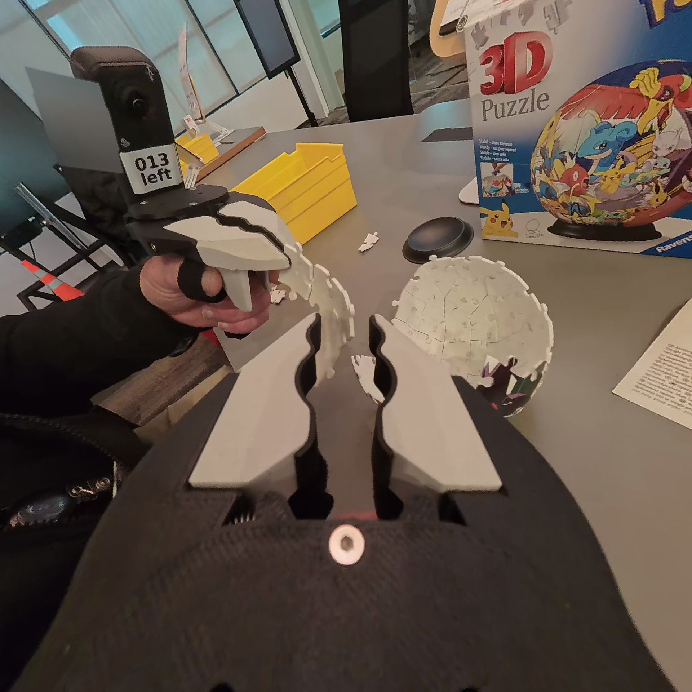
The distance between the lens and the surface at (373, 599) is 0.043 m.
Seen from the camera, the surface at (437, 147) lies at a depth of 0.571 m.
The distance from the surface at (437, 147) to the surface at (373, 599) is 0.703 m.
Judging by eye, the surface at (455, 330) is 0.262 m from the camera.
